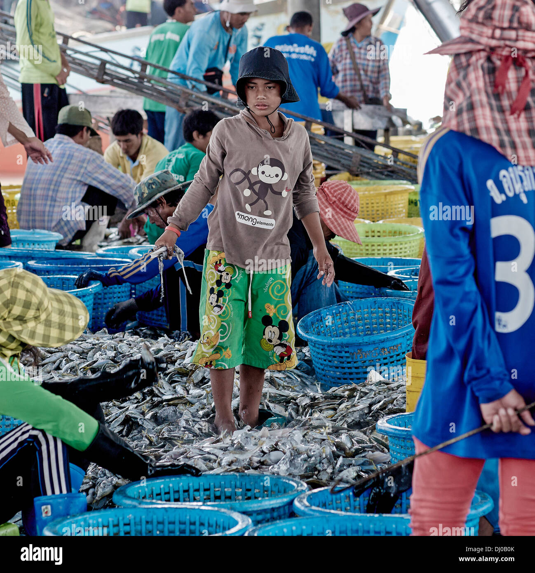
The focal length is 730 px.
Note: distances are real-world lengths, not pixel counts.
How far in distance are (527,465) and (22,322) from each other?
1.40 metres

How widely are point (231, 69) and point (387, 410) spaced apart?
4853mm

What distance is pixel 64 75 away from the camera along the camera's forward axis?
21.3ft

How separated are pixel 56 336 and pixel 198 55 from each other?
520 centimetres

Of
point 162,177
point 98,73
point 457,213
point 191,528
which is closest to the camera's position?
point 457,213

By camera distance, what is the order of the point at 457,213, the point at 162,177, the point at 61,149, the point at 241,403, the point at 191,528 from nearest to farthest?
the point at 457,213 → the point at 191,528 → the point at 241,403 → the point at 162,177 → the point at 61,149

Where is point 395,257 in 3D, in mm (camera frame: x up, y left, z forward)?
(207, -903, 5121)

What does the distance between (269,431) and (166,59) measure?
582 centimetres

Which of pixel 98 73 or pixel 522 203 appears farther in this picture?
pixel 98 73

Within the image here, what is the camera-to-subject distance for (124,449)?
218 cm

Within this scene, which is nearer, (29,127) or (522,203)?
(522,203)

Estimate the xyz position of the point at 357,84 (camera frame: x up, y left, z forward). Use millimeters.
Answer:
(2344, -1039, 8438)

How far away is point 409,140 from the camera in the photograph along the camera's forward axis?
10.5m

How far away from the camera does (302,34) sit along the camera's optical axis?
7211 millimetres

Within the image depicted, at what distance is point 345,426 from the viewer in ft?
9.71

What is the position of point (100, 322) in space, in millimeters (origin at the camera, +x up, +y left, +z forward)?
(-228, 1056, 4609)

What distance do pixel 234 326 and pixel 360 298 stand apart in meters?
1.52

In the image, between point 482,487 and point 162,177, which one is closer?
point 482,487

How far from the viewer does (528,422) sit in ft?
4.73

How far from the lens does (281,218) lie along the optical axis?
9.13 ft

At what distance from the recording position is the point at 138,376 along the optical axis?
225cm

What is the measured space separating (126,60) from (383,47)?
32.6ft

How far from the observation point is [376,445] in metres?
2.71
